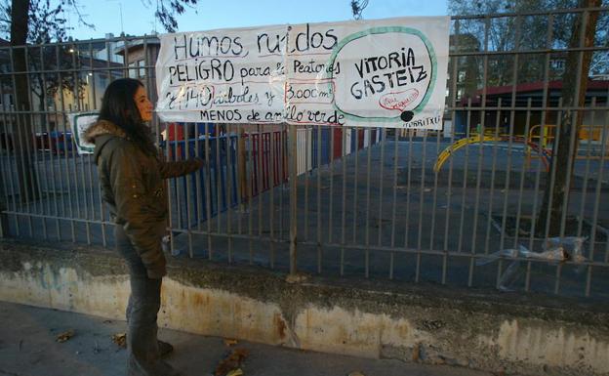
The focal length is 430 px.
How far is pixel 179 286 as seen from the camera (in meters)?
3.72

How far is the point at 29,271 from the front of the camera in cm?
423

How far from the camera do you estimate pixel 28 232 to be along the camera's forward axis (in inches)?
196

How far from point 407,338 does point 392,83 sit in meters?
1.88

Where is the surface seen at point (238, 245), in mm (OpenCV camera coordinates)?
(-709, 620, 4645)

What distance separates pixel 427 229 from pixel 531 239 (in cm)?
232

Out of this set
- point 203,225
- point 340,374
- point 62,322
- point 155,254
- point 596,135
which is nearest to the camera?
point 155,254

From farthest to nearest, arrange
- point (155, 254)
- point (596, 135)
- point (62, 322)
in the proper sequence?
point (596, 135) → point (62, 322) → point (155, 254)

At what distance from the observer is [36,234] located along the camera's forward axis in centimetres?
501

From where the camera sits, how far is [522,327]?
299 centimetres

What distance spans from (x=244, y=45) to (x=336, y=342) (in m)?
2.43

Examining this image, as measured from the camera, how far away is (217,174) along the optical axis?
418cm

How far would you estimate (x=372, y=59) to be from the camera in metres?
3.11

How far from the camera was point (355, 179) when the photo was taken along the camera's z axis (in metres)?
3.31

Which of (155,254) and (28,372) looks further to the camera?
(28,372)

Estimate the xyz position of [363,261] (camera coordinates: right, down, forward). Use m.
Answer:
(0.58, 0.71, 4.21)

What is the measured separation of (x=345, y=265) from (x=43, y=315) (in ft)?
9.51

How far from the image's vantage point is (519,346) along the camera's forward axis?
3.02m

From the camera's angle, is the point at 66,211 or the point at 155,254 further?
the point at 66,211

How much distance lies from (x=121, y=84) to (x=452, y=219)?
478cm

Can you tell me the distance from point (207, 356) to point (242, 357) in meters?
0.28

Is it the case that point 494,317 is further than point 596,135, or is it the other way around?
point 596,135

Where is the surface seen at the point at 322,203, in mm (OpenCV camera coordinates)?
(294, 254, 7020)
